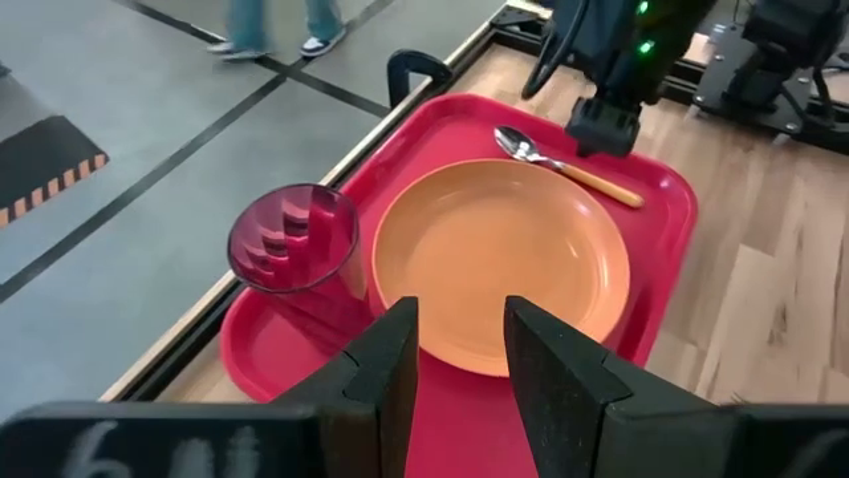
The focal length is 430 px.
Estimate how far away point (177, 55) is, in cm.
225.5
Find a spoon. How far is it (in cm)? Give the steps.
Location: (511, 138)
Edge pixels: (495, 133), (635, 208)
Span in the image = √((635 − 495)² + (208 − 133)²) = 159 px
True span ≈ 19.1 cm
Distance = focal length × true span ÷ span in the image = 430 × 19.1 ÷ 159 = 51.7 cm
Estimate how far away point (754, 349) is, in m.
0.398
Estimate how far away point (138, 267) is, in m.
1.553
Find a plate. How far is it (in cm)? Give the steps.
Location: (494, 230)
Edge pixels: (384, 303), (613, 223)
Span in the image = √((613 − 384)² + (303 − 223)²) = 243 px
True span ≈ 24.4 cm
Distance = focal length × true span ÷ span in the image = 430 × 24.4 ÷ 243 = 43.2 cm
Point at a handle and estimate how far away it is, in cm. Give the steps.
Location: (407, 61)
Edge pixels: (387, 83), (439, 59)
Span in the image = √((439 − 387)² + (83 − 59)²) = 57 px
True span ≈ 8.5 cm
Distance = focal length × true span ÷ span in the image = 430 × 8.5 ÷ 57 = 64.1 cm
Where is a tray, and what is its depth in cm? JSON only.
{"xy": [467, 440], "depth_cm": 36.0}
